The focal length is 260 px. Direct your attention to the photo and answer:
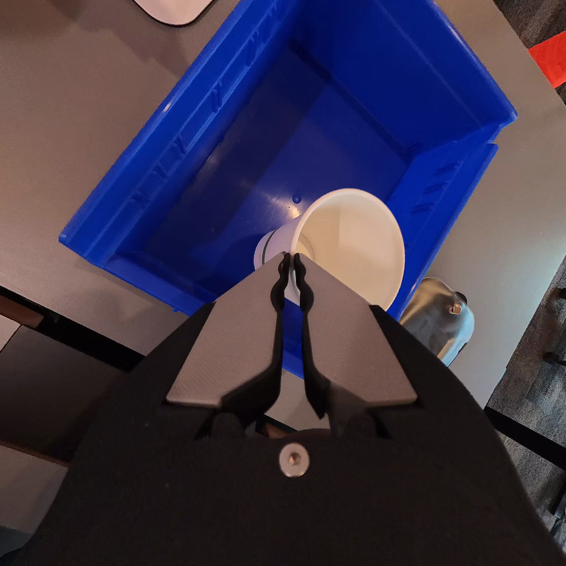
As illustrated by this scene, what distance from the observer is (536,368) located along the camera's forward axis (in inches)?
58.01

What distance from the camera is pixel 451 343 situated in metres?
0.325

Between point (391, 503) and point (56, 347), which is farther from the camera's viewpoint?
point (56, 347)

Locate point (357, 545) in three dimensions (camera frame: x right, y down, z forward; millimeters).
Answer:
(11, 40, 40)

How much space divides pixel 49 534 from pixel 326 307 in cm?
8.0

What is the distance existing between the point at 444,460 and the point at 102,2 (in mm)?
370

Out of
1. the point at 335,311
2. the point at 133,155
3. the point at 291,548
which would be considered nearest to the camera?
the point at 291,548

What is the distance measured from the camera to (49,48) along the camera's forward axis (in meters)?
0.217

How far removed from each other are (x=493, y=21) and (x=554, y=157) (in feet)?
0.663

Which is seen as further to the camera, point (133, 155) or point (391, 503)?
point (133, 155)

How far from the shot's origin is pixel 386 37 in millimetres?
216

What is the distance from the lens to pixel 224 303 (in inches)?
3.79

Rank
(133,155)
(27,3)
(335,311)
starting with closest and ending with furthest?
1. (335,311)
2. (133,155)
3. (27,3)

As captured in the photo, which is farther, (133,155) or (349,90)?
(349,90)

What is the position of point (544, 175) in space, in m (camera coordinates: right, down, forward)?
(0.380, -0.157, 0.361)

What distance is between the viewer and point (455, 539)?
0.040 meters

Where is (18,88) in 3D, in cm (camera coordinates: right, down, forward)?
(-21.0, -15.5, 21.4)

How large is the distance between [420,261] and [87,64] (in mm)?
322

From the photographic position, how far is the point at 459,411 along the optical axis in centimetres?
6.1

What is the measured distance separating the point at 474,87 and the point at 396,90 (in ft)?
0.221

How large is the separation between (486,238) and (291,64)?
1.060 feet

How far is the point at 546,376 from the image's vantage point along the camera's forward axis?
1.500 metres

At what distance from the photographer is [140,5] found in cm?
22.6
